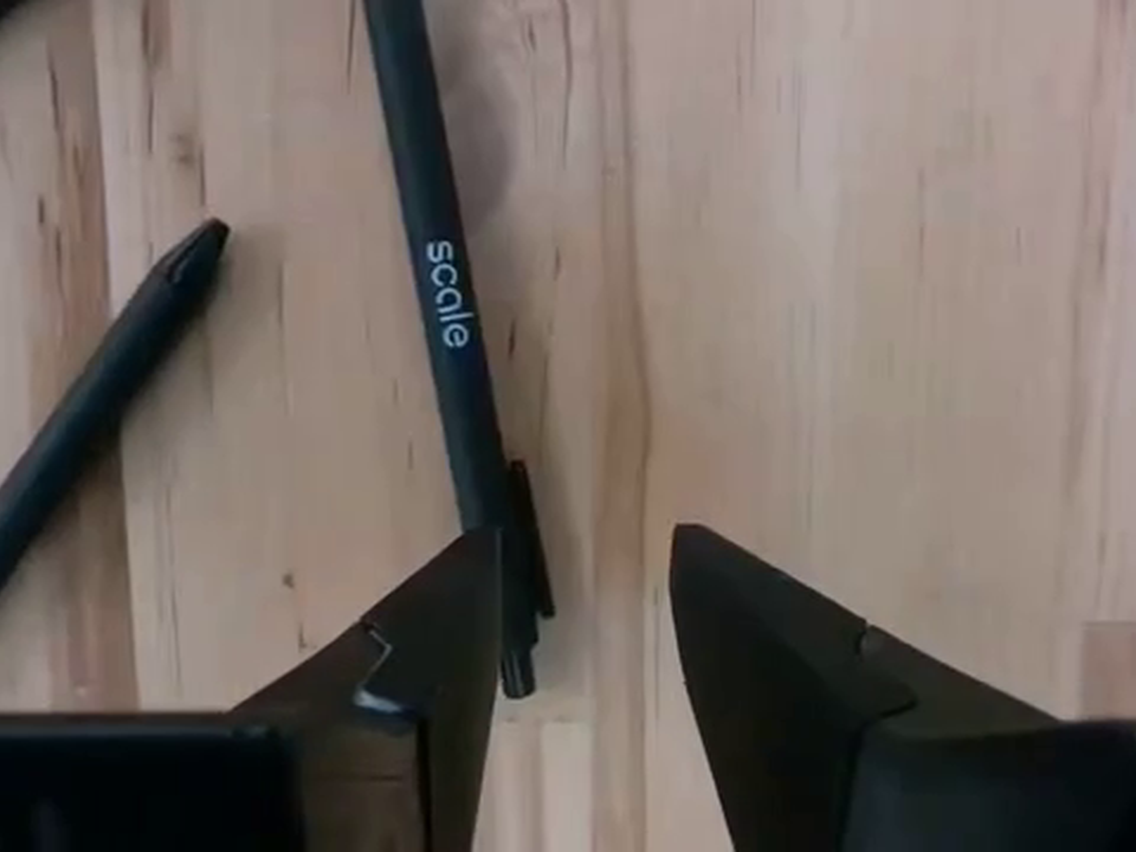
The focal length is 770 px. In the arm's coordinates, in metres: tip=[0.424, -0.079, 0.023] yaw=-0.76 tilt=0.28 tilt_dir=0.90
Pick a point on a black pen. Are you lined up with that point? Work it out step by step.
Black pen: at (176, 292)
Where the gripper would land: (590, 523)
Error right in the image ≈ -0.073 m
Error up in the image ≈ 0.041 m
Image right, in the arm's axes = (cos(yaw), sin(yaw)) = (cos(-0.76), sin(-0.76)) = (0.725, -0.689)
Image up, in the arm's axes = (-sin(yaw), cos(yaw)) = (0.689, 0.725)
Move = error right × image right + error up × image up = -0.073 × (0.725, -0.689) + 0.041 × (0.689, 0.725) = (-0.025, 0.080) m
New position = tip + move = (0.424, -0.079) + (-0.025, 0.080) = (0.399, 0.001) m
Length of the move = √((-0.025)² + 0.080²) = 0.084 m
Lined up (within 0.02 m)? 0.084 ≥ 0.02, so no
